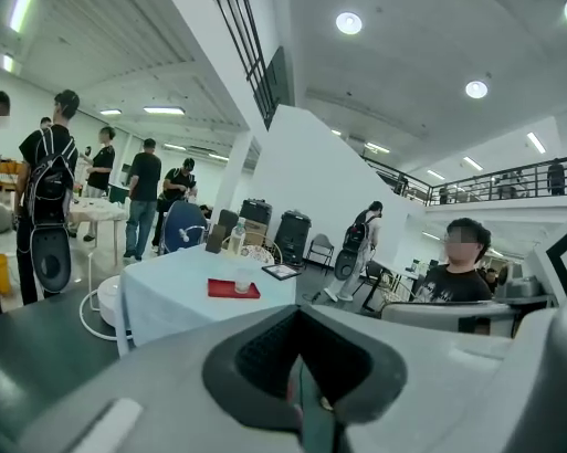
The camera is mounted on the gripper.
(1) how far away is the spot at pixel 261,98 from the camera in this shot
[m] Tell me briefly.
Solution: 3.09 meters, roughly.
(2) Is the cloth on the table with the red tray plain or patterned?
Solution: Plain light blue
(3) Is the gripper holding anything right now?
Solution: No, its dark jaws don't appear to be holding anything.
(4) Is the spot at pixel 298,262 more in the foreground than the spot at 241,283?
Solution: No.
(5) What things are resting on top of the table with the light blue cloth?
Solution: A red tray, a bottle, a clear container and a dark-framed flat item, among other things
